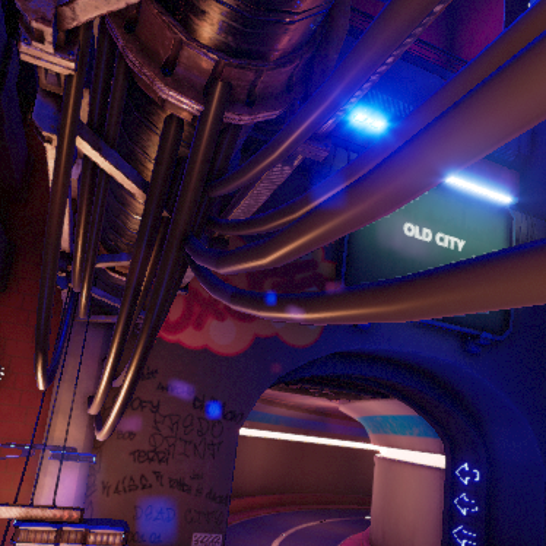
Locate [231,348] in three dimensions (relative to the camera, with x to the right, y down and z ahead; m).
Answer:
(-1.35, 2.46, 14.58)

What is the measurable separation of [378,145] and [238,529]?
4171cm

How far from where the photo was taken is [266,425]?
164ft

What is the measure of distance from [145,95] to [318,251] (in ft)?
42.8

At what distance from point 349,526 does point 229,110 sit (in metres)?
50.2

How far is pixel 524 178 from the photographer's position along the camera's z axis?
976 inches

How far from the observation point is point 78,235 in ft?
17.4

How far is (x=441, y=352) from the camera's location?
17865 mm

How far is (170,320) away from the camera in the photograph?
1404cm

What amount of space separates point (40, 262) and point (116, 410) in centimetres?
1077

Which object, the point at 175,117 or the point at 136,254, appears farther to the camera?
the point at 136,254

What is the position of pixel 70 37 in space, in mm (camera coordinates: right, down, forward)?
(-1355, -1528, 3313)

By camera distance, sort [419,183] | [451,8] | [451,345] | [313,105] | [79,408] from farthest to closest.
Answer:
1. [451,8]
2. [451,345]
3. [79,408]
4. [313,105]
5. [419,183]

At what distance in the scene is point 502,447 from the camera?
66.0ft

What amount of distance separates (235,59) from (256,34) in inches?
9.2

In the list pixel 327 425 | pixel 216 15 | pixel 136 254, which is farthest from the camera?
pixel 327 425

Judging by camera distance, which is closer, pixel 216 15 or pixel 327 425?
pixel 216 15

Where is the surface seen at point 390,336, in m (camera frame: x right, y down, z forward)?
(4.23, 2.42, 17.13)

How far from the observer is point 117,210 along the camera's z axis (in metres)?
6.25

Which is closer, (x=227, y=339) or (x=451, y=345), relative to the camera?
(x=227, y=339)

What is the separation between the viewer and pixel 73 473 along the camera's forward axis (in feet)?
33.5

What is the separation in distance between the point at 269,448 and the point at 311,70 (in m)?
52.1

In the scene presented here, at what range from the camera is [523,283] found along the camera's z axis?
3.13ft
